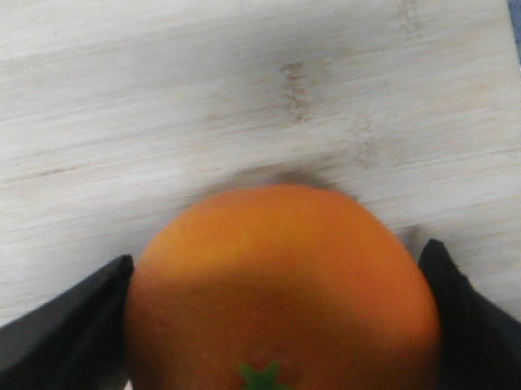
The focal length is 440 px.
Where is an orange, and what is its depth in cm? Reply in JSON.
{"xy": [282, 298], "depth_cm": 8.3}
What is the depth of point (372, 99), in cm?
14.2
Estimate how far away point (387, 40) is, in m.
0.142
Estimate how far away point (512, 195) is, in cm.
14.0
